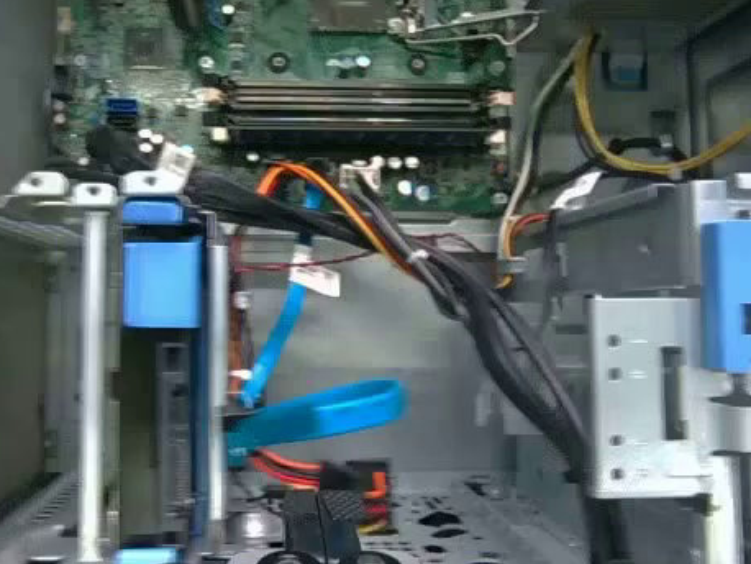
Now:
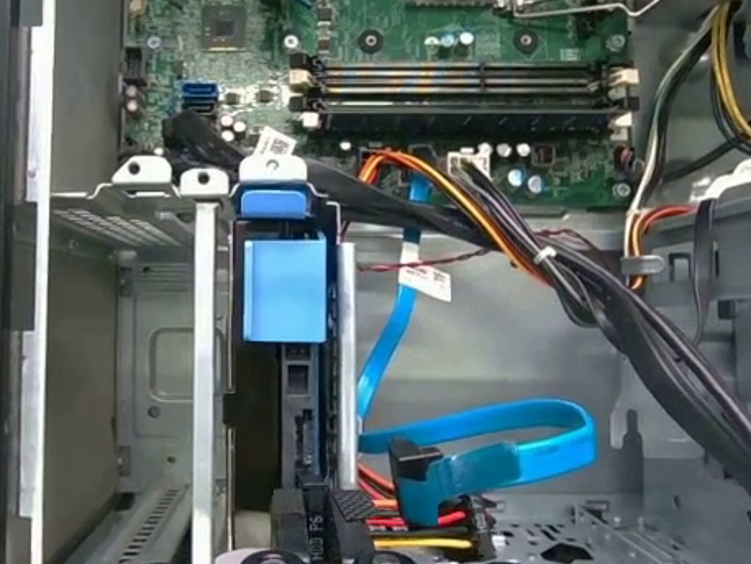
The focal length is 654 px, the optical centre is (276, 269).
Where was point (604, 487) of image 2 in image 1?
[486, 464]
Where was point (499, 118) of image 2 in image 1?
[388, 135]
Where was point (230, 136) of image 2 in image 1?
[148, 148]
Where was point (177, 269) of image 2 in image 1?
hidden
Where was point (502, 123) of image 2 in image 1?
[391, 139]
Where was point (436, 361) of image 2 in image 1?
[338, 352]
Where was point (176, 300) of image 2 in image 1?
hidden
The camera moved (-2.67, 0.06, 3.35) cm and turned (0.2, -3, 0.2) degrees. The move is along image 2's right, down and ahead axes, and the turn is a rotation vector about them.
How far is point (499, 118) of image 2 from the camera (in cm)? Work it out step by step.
In image 1: (388, 135)
Lens distortion: small
With the camera's turn undone = (388, 135) rotated by (-0.2, 3, -0.2) degrees = (423, 136)
Shift in x = 423 - 499 = -76 px
Pixels from centre = 423 - 276 = 147 px
Depth = (focal length * move right - pixels from centre * move ahead) / shift = (654 * (-2.67) - 147 * 3.35) / (-76) = (-1746.18 - 492.45) / (-76) = -2238.63 / (-76) = 29.5 cm
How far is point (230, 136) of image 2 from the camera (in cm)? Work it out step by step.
In image 1: (148, 148)
Lens distortion: small
With the camera's turn undone = (148, 148) rotated by (-0.2, 3, -0.2) degrees = (183, 152)
Shift in x = 183 - 230 = -47 px
Pixels from centre = 183 - 276 = -93 px
Depth = (focal length * move right - pixels from centre * move ahead) / shift = (654 * (-2.67) - (-93) * 3.35) / (-47) = (-1746.18 - (-311.55)) / (-47) = -1434.63 / (-47) = 30.5 cm
